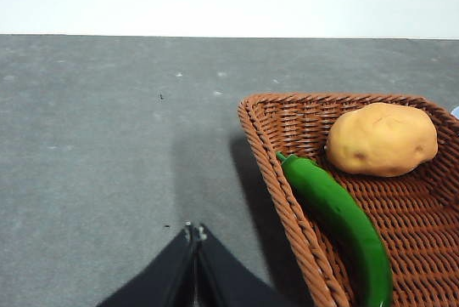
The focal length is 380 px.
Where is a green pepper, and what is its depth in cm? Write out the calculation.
Pixel: (338, 222)
Edges: (326, 233), (363, 212)
Apparent span = √((363 - 326)² + (233 - 212)²) = 43 px
Real span ≈ 3.0 cm
Depth = focal length · real span / apparent span = 380 · 3.0 / 43 = 26.5 cm
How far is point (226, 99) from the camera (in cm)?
50.9
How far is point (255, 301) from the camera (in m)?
0.081
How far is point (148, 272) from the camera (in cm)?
9.4
